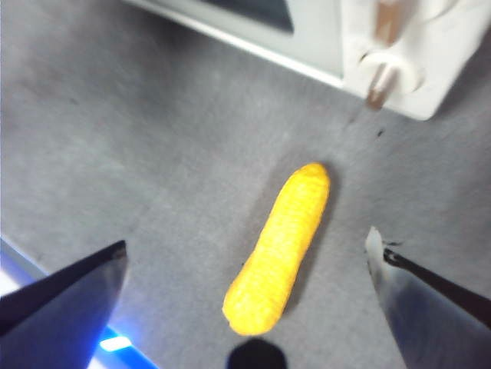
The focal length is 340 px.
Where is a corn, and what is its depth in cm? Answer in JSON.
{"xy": [256, 297], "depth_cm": 23.9}
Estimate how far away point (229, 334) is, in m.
0.28
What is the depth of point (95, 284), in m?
0.08
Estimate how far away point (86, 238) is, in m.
0.33
